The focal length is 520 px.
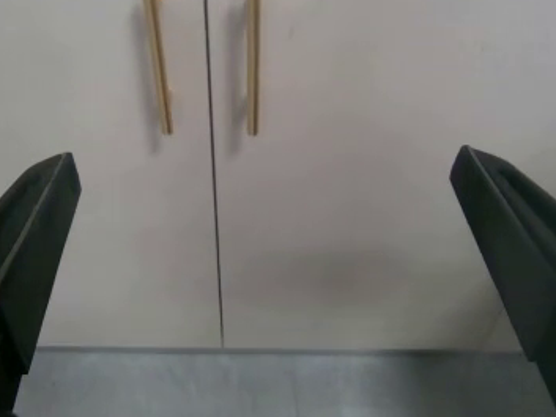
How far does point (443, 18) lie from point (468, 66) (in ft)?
0.177

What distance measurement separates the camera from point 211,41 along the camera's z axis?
40.0cm

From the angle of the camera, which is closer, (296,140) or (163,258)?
(296,140)

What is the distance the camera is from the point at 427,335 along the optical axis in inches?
29.46

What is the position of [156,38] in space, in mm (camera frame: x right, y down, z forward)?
(-94, -132, 386)

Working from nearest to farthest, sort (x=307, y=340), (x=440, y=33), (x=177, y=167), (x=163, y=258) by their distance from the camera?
(x=440, y=33), (x=177, y=167), (x=163, y=258), (x=307, y=340)

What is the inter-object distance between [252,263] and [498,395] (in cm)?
50.6

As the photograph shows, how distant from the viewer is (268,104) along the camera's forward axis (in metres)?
0.448

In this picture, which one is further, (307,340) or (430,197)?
(307,340)

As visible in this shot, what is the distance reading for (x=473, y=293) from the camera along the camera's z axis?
2.227ft

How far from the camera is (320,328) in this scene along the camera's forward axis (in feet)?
2.347

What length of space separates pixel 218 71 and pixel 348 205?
0.208 m

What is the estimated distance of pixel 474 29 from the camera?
412 mm

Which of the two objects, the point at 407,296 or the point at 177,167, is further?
the point at 407,296

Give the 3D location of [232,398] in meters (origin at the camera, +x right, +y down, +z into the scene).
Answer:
(-0.073, 0.299, 0.809)

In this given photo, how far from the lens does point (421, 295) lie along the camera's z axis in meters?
0.674

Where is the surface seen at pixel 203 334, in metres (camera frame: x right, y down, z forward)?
(-0.104, 0.175, 0.711)

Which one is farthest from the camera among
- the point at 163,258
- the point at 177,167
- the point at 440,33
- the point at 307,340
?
the point at 307,340

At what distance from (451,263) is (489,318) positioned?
5.96 inches

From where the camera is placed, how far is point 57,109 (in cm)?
43.4

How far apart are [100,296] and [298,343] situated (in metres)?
0.289

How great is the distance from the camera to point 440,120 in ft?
1.556

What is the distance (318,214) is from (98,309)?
322mm
